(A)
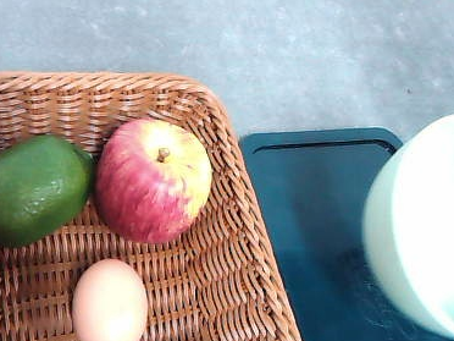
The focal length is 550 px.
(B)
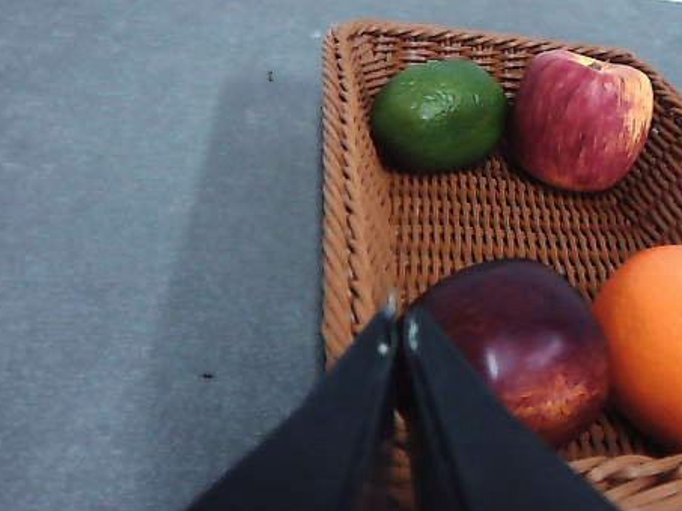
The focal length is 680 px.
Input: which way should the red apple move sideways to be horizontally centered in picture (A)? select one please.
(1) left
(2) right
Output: (2)
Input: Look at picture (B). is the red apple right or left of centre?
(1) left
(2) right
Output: (2)
